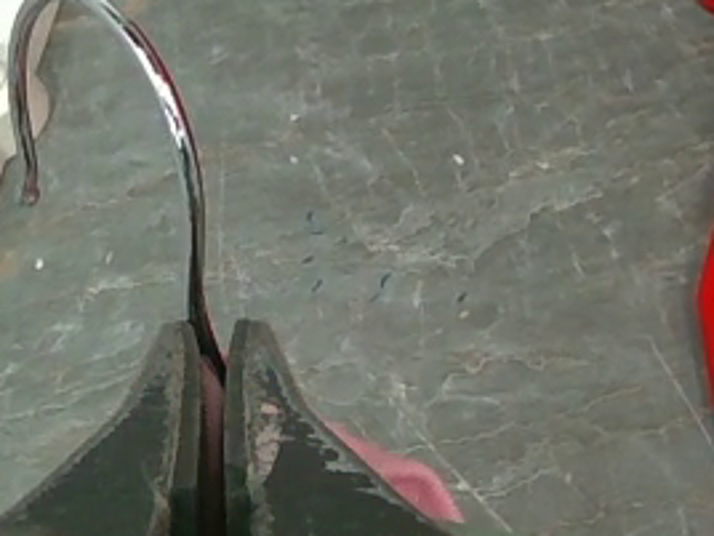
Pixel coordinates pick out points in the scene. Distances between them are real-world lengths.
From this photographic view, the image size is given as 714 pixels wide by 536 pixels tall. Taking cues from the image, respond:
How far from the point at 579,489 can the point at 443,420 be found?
0.173ft

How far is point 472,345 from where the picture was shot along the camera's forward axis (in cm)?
40.7

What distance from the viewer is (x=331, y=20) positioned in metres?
0.507

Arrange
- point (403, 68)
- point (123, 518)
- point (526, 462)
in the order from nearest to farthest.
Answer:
point (123, 518) → point (526, 462) → point (403, 68)

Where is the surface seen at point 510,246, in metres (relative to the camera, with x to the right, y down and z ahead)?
(0.060, -0.009, 0.427)

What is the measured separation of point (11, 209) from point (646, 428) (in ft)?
0.953

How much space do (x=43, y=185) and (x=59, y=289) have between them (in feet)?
0.200

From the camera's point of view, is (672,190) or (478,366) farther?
(672,190)

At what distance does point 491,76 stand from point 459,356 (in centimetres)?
14.0

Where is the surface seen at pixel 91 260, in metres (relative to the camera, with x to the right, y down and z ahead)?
(-0.118, -0.004, 0.453)

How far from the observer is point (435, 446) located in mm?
389

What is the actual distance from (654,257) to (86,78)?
11.15 inches

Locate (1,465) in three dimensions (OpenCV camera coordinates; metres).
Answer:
(-0.143, 0.079, 0.408)

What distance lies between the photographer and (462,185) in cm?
44.6

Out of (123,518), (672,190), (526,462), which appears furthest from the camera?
(672,190)

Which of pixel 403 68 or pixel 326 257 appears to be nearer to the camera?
pixel 326 257

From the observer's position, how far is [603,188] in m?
0.435

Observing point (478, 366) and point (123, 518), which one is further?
point (478, 366)

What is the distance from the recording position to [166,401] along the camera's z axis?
110 millimetres

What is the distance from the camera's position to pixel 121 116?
49.5 cm

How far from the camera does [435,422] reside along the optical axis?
1.290 ft

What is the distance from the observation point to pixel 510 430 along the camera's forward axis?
388mm

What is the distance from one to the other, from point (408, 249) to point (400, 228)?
0.43 inches
